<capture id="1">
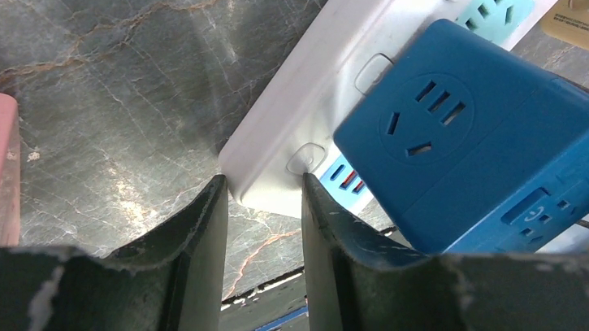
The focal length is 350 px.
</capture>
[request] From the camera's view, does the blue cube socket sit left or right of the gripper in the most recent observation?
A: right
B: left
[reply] A
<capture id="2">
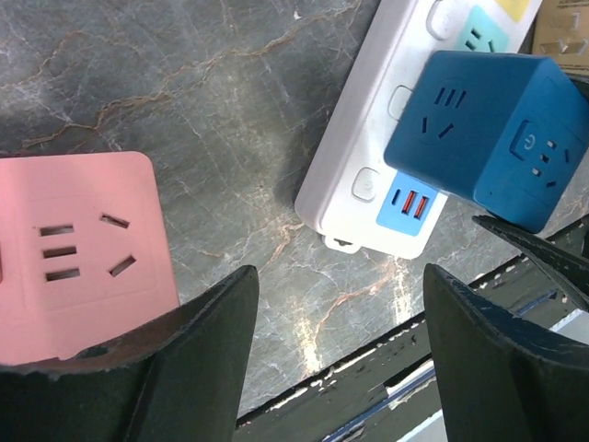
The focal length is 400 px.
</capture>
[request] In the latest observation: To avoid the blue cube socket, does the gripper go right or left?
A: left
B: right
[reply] A
